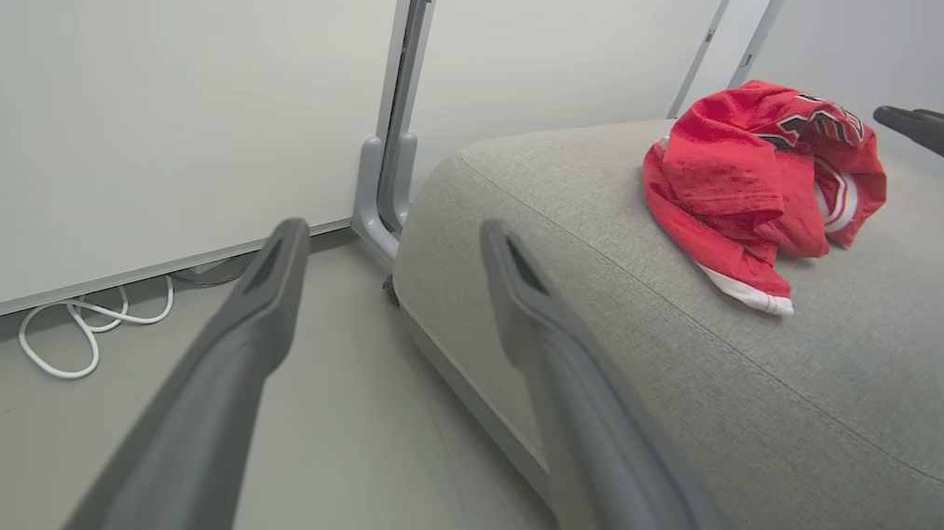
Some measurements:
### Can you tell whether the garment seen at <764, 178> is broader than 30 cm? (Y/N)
N

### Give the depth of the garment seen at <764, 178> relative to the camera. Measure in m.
0.351

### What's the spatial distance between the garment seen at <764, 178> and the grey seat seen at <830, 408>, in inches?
6.6

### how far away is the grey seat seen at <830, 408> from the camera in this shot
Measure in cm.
27.8

